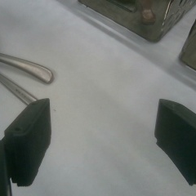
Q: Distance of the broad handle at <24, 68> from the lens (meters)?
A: 0.232 meters
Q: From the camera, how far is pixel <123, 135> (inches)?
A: 7.3 inches
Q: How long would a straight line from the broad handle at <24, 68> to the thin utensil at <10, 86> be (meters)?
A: 0.030 meters
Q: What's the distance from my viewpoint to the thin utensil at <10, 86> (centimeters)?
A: 22.5 centimeters
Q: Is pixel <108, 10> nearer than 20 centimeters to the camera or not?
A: No
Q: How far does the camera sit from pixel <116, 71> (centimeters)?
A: 22.0 centimeters
